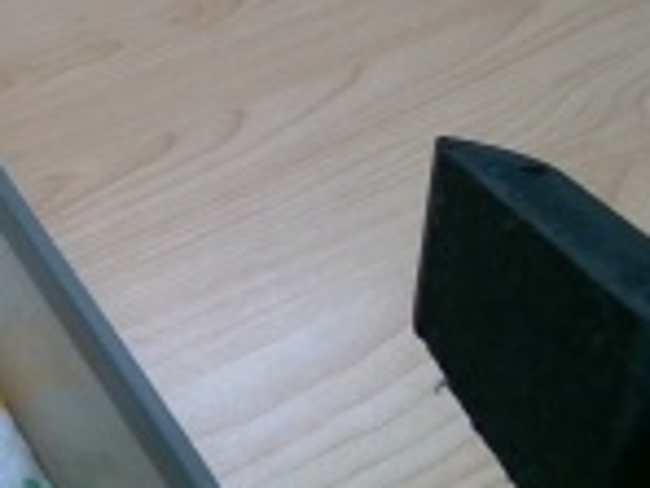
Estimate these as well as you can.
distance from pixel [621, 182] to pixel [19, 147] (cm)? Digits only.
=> 23.6
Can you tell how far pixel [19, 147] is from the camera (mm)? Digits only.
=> 342
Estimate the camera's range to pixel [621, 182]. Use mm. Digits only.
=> 413
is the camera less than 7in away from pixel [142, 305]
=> no
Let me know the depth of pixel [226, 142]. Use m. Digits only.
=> 0.371
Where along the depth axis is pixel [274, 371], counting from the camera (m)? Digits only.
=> 0.311
